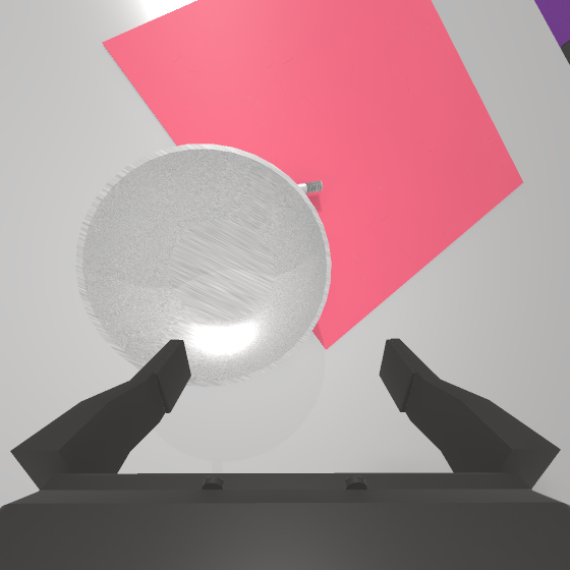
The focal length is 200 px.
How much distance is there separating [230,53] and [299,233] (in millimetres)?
150

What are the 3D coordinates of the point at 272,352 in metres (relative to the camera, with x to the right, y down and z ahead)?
(-0.008, 0.044, 0.129)

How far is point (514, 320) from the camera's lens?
0.694 feet

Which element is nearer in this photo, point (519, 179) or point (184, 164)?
point (184, 164)

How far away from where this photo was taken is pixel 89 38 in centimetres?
13.6

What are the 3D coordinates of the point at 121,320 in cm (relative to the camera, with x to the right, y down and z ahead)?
(-9.4, 2.0, 11.4)

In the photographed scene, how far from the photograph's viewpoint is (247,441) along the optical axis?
0.521ft

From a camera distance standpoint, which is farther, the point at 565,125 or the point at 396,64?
the point at 565,125

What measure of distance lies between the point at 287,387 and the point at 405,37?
32.9 centimetres

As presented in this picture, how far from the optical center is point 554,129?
0.221 meters

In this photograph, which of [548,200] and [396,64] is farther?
[548,200]

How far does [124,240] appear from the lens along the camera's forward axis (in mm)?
121

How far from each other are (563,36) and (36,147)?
286.7 centimetres

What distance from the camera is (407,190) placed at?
7.24 inches

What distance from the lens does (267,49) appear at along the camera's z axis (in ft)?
0.519

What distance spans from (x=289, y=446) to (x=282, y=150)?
9.54 inches

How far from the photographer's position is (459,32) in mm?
195

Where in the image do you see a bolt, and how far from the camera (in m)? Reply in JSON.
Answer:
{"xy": [311, 186], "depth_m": 0.156}

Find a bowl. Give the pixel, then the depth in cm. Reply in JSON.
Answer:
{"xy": [204, 262], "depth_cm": 14.6}
